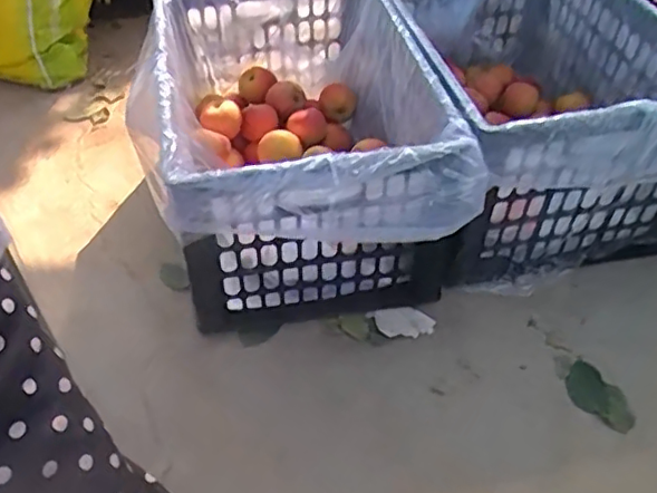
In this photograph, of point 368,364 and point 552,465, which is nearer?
point 552,465

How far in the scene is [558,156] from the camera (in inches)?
30.53

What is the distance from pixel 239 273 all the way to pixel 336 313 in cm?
14.9

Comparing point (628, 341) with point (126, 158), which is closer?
point (628, 341)

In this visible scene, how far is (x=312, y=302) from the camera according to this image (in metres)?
0.903

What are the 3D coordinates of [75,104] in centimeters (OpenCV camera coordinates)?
(-48.5, -27.3, 124.7)

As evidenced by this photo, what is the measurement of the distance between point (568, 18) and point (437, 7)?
188mm

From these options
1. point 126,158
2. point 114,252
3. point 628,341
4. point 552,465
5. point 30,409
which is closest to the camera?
point 30,409

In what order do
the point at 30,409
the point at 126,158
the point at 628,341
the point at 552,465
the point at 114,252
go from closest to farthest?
the point at 30,409, the point at 552,465, the point at 628,341, the point at 114,252, the point at 126,158

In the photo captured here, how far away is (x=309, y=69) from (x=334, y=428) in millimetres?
614

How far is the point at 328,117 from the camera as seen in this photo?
1.074 metres

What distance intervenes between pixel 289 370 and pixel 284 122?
397 mm

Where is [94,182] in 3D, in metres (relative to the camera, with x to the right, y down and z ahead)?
(-0.397, -0.109, 1.108)

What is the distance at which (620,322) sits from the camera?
0.876 meters

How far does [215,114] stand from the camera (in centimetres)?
100.7

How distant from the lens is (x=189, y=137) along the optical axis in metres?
0.831

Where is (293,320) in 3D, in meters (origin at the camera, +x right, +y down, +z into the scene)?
(-0.047, 0.099, 0.903)

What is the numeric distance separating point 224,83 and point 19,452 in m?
0.940

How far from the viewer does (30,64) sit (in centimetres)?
122.9

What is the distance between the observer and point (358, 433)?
2.652ft

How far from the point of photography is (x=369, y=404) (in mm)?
831

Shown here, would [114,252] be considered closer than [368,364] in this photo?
No

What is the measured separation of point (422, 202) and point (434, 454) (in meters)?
0.289
